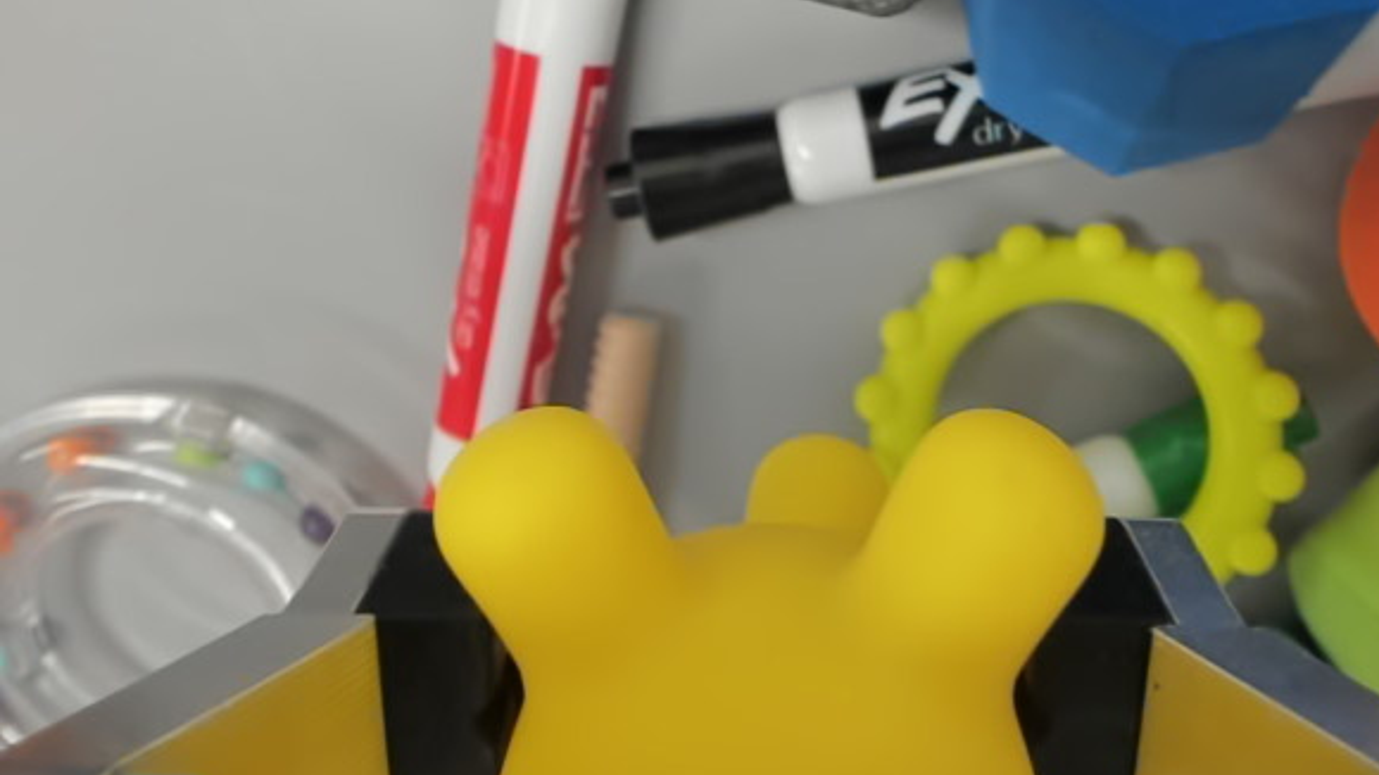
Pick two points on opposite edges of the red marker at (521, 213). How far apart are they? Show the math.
True span ≈ 1.7 cm
Opposite edges: (470, 206), (581, 223)
Span in the image = √((581 − 470)² + (223 − 206)²) = 112 px
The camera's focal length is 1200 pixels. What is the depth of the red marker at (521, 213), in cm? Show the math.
Distance from the camera = focal length × true span ÷ span in the image = 1200 × 1.7 ÷ 112 = 18.2 cm
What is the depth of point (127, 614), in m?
0.221
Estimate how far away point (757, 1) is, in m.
0.188
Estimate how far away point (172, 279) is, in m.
0.203
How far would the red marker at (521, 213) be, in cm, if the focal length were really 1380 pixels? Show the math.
Distance from the camera = focal length × true span ÷ span in the image = 1380 × 1.7 ÷ 112 = 20.9 cm
